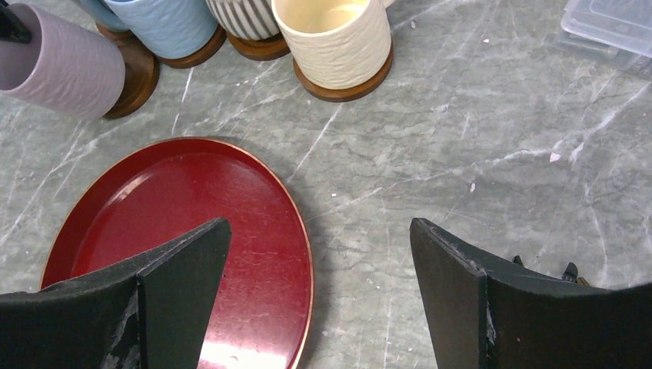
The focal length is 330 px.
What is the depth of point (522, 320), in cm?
6.3
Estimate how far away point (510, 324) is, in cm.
6.7
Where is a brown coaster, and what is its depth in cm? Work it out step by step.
Pixel: (188, 61)
Endpoints: (169, 66), (225, 36)
Size in pixels = sqrt((225 - 169)^2 + (66 - 36)^2) = 64 px
Real size ≈ 7.9 cm
Depth = focal length * real size / size in pixels = 330 * 7.9 / 64 = 40.7 cm
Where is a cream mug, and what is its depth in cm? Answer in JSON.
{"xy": [336, 32], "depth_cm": 26.7}
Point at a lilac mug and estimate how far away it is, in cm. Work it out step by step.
Pixel: (61, 72)
Endpoints: (46, 107), (72, 24)
Size in pixels = sqrt((72 - 46)^2 + (107 - 24)^2) = 87 px
Real size ≈ 9.2 cm
Depth = focal length * real size / size in pixels = 330 * 9.2 / 87 = 34.9 cm
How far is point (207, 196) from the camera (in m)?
0.359
